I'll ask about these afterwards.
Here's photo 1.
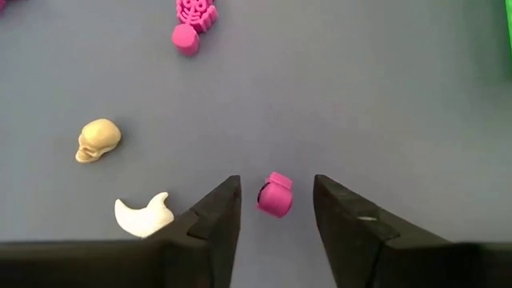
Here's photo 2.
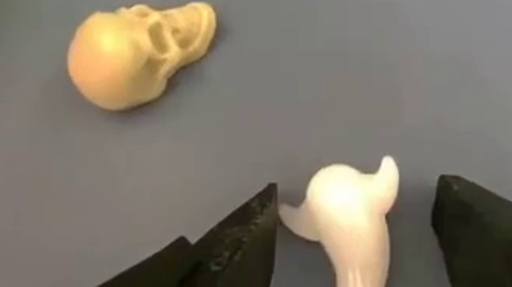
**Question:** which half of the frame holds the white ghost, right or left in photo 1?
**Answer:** left

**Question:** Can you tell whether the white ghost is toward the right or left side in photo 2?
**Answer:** right

